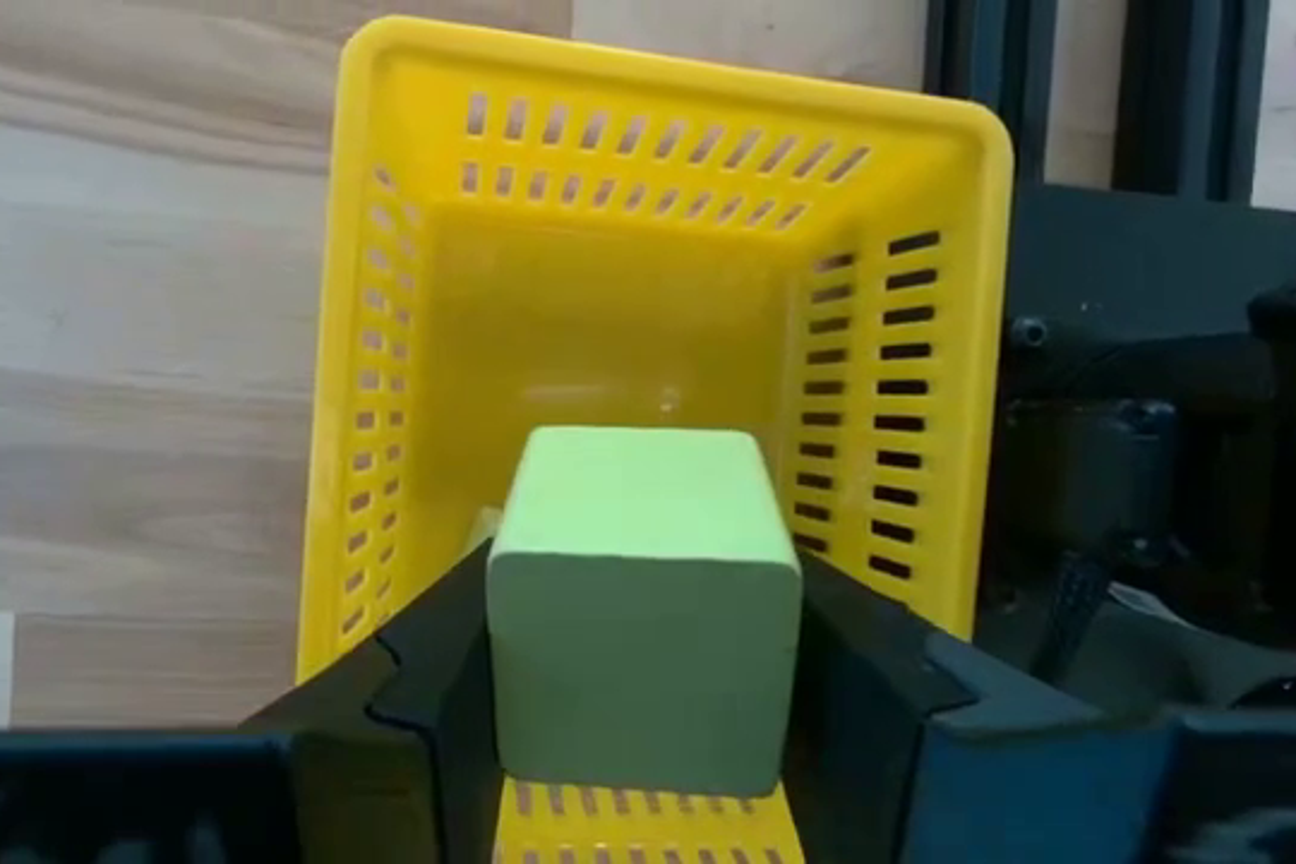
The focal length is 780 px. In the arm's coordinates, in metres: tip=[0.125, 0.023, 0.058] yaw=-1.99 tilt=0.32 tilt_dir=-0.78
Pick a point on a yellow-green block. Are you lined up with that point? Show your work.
Yellow-green block: at (642, 603)
Going straight down, the gripper lands at: (637, 567)
Error right in the image ≈ -0.007 m
Error up in the image ≈ 0.004 m
Image right, in the arm's axes = (cos(yaw), sin(yaw)) = (cos(-1.99), sin(-1.99)) = (-0.407, -0.913)
Image up, in the arm's axes = (-sin(yaw), cos(yaw)) = (0.913, -0.407)
Move = error right × image right + error up × image up = -0.007 × (-0.407, -0.913) + 0.004 × (0.913, -0.407) = (0.007, 0.005) m
Target = tip + move = (0.125, 0.023) + (0.007, 0.005) = (0.132, 0.028) m
Length of the move = √(0.007² + 0.005²) = 0.009 m
Lined up (within 0.02 m)? 0.009 < 0.02, so yes
